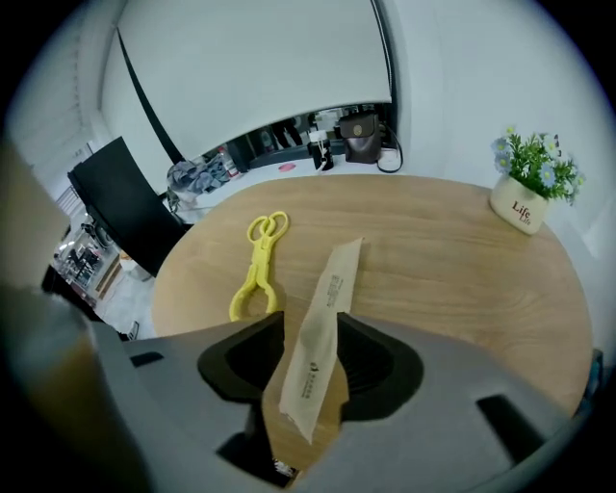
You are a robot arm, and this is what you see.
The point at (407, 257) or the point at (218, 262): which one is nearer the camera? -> the point at (407, 257)
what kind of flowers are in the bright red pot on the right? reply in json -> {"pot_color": "white", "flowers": "small pale blue ones with green leaves", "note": "the pot is white, not red"}
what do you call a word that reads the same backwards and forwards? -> it's called a palindrome, like "level".
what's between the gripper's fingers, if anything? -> a long, thin paper packet
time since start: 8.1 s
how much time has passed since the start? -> 8.1 s
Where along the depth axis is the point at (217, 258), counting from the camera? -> approx. 25.3 centimeters
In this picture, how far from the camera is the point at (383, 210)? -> approx. 23.5 centimeters
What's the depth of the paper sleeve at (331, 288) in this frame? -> approx. 13.2 centimeters
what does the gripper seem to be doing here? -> picking up or placing a paper packet
